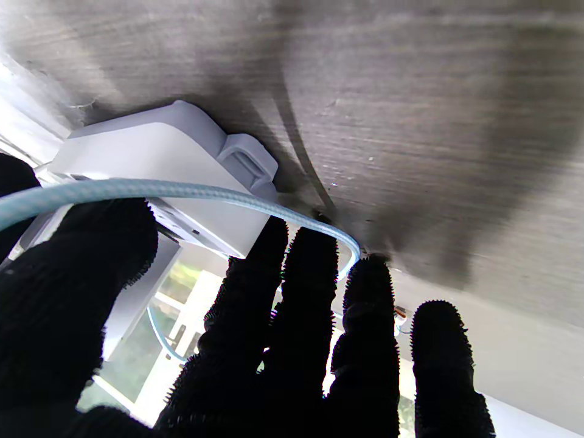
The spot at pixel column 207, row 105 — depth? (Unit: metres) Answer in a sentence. The distance from the camera to the spot at pixel column 207, row 105 is 0.091 m.
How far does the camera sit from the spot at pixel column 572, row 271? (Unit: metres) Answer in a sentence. Looking through the camera, the spot at pixel column 572, row 271 is about 0.084 m away.
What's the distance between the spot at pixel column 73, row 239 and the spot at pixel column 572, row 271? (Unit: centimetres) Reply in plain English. Straight-line distance, the spot at pixel column 73, row 239 to the spot at pixel column 572, row 271: 11.5 cm.
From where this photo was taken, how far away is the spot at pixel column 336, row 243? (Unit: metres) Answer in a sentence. The spot at pixel column 336, row 243 is at a depth of 0.135 m.
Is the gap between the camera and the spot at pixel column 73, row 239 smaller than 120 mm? Yep.
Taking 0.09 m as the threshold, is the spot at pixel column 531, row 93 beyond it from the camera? Nope.
